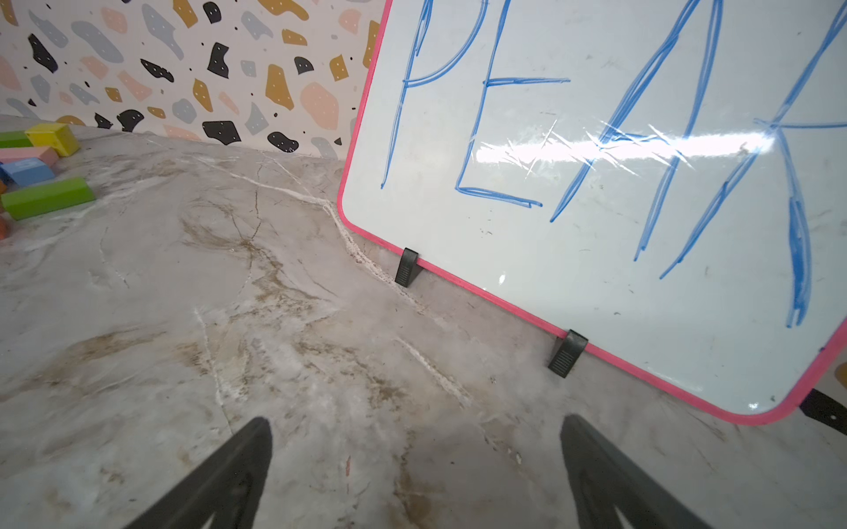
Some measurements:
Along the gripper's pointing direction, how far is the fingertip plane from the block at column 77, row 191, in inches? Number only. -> 9.5
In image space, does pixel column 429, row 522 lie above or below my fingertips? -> below
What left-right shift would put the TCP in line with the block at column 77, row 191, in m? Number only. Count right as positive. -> -0.355
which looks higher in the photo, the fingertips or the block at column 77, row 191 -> the block at column 77, row 191
